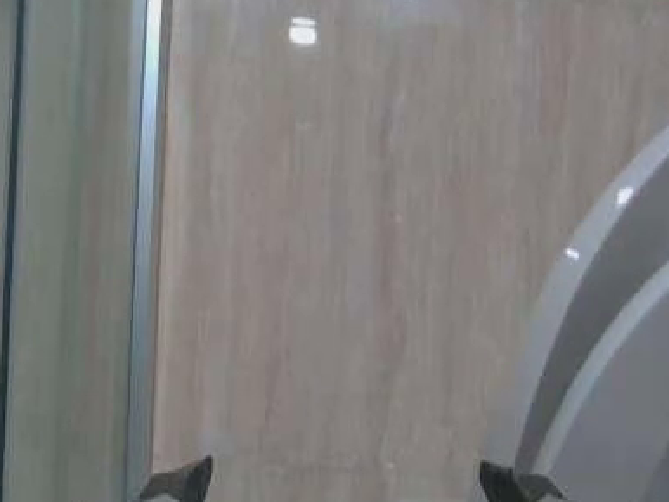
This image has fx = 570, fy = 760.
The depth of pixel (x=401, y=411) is 33.8 inches.
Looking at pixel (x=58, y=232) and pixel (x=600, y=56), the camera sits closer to pixel (x=58, y=232).
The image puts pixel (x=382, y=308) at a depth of 34.3 inches.
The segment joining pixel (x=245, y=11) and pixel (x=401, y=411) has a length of 20.6 inches.
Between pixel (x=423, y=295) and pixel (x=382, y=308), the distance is 2.7 inches.
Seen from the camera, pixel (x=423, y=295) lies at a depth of 34.7 inches.
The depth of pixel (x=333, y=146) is 35.0 inches.
